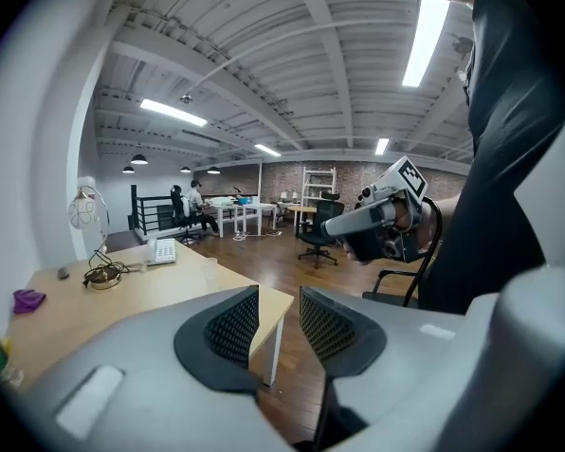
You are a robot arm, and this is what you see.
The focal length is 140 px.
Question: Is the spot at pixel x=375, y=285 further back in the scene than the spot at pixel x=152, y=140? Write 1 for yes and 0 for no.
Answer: 0

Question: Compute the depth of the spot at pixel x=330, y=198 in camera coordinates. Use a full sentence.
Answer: In camera coordinates, the spot at pixel x=330, y=198 has a depth of 100.3 inches.

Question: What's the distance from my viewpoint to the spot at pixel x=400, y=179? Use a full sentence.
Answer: From the viewpoint of this photo, the spot at pixel x=400, y=179 is 6.8 inches away.

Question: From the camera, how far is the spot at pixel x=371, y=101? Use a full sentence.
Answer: The camera depth at the spot at pixel x=371, y=101 is 74.2 inches.

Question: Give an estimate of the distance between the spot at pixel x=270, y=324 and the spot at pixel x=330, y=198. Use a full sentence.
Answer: As the crow flies, the spot at pixel x=270, y=324 to the spot at pixel x=330, y=198 is 97.8 inches.

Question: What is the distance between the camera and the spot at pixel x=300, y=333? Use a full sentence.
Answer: The distance from the camera to the spot at pixel x=300, y=333 is 42.7 inches.

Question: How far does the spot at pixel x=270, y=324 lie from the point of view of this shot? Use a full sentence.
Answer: The spot at pixel x=270, y=324 is at a depth of 15.2 inches.

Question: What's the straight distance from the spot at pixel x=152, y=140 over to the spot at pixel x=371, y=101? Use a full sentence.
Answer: The straight-line distance between the spot at pixel x=152, y=140 and the spot at pixel x=371, y=101 is 234.4 inches.

